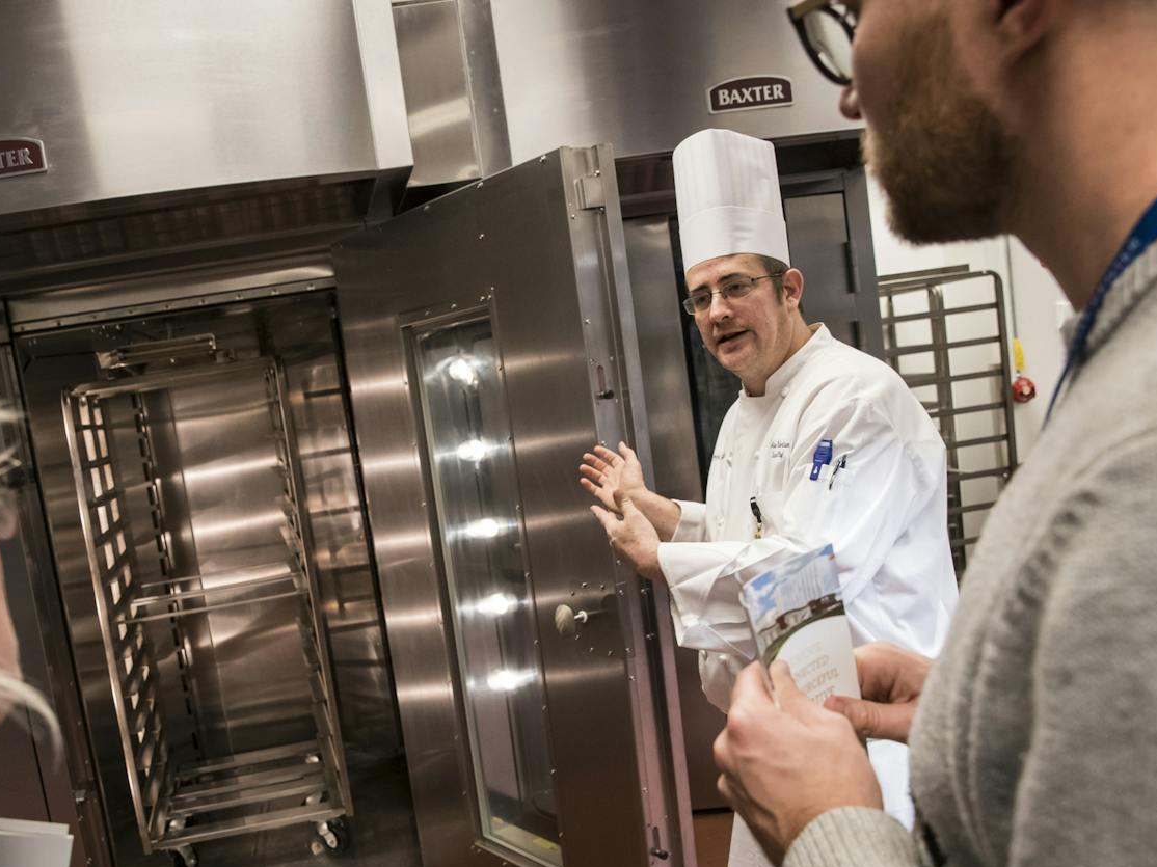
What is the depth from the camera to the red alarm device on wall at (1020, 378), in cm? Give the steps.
Edges: (1018, 337), (1018, 404)
Real size across the view ≈ 33.9 cm
Apparent size = 404 - 337 = 67 px
Focal length ≈ 1000 px
Depth = focal length · real size / apparent size = 1000 · 33.9 / 67 = 506.0 cm
